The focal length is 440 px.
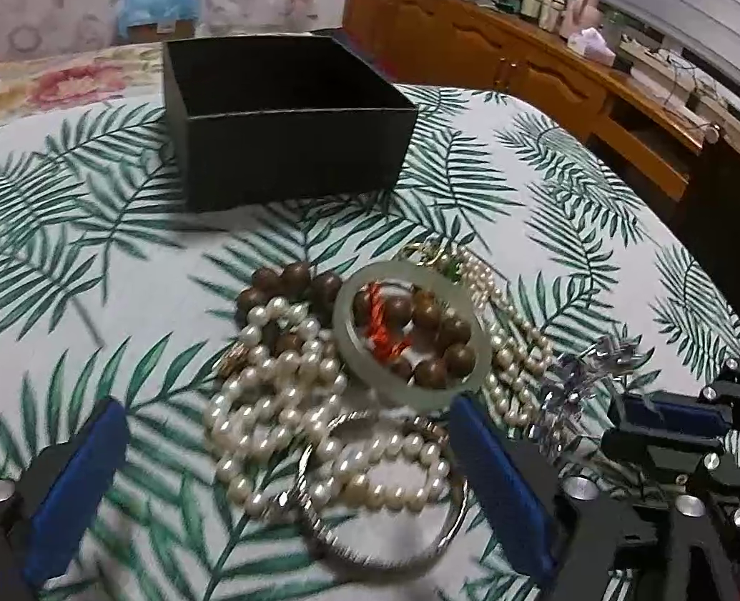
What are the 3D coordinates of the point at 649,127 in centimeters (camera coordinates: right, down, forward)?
(91.5, -51.5, 111.0)

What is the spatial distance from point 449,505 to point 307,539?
53 mm

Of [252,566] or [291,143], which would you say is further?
[291,143]

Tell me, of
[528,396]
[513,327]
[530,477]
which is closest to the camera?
[530,477]

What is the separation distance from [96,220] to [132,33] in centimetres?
177.4

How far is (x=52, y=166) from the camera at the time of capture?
0.695ft

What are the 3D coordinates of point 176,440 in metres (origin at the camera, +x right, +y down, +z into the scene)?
(-0.066, 0.050, 0.138)

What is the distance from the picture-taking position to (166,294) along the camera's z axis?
0.18m

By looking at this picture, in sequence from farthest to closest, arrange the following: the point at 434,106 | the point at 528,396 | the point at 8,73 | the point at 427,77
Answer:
the point at 427,77 > the point at 8,73 > the point at 434,106 > the point at 528,396

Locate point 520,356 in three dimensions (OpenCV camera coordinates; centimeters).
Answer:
(7.3, 2.7, 20.2)

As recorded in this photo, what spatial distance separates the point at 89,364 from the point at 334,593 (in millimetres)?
124

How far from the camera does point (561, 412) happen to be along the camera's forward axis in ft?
0.61

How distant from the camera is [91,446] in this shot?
0.08m

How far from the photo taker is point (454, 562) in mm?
135

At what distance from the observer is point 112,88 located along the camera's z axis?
843 millimetres

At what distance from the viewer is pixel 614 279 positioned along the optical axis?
270 mm

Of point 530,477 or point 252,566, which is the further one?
point 252,566

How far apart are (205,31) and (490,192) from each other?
200.4 centimetres

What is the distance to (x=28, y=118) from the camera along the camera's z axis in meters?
0.23

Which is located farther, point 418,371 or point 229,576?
point 418,371

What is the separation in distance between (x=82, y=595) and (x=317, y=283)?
0.503ft

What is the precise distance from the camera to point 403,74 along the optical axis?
1.78m

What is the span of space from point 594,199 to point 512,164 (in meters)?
0.08
